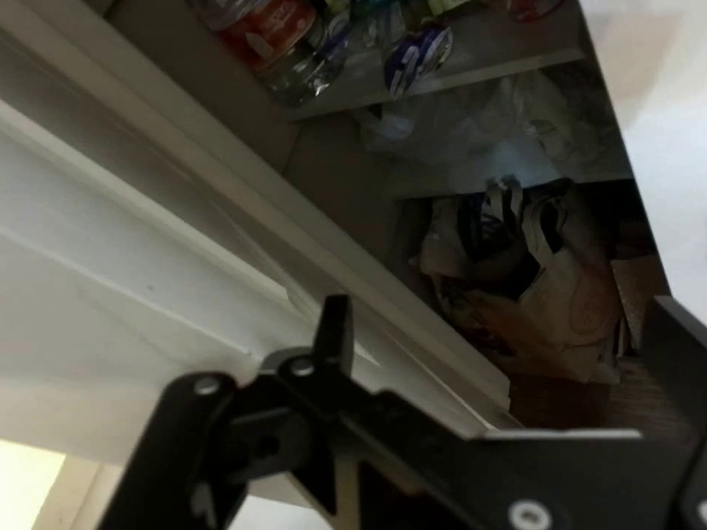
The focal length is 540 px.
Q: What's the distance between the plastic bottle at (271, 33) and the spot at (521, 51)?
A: 14.4 in
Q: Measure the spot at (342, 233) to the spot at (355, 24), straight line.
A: 12.4 in
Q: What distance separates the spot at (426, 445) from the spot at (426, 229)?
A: 44.4 in
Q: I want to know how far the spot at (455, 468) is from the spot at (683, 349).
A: 3.4 in
